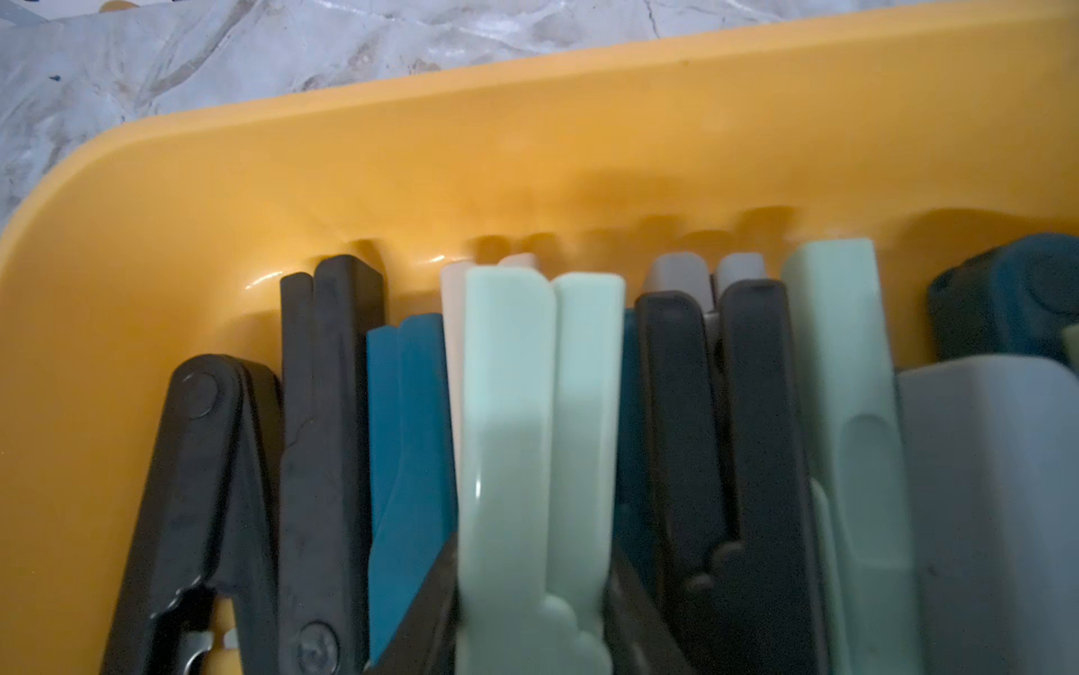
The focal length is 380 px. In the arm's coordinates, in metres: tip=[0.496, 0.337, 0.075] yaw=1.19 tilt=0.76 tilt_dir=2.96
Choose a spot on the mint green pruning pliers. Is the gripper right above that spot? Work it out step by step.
Mint green pruning pliers: at (524, 410)
Going straight down, the gripper lands at: (534, 551)
Offset right in the image ~ 0.004 m
Offset up in the image ~ 0.030 m
Image right, in the arm's axes = (cos(yaw), sin(yaw)) = (cos(1.19), sin(1.19)) = (0.372, 0.928)
Image up, in the arm's axes = (-sin(yaw), cos(yaw)) = (-0.928, 0.372)
Move = offset right * image right + offset up * image up = 0.004 * (0.372, 0.928) + 0.030 * (-0.928, 0.372) = (-0.026, 0.015) m
Goal = tip + move = (0.496, 0.337) + (-0.026, 0.015) = (0.470, 0.352) m
Distance to move = sqrt((-0.026)**2 + 0.015**2) = 0.030 m
Lined up (within 0.02 m)? 0.030 >= 0.02, so no
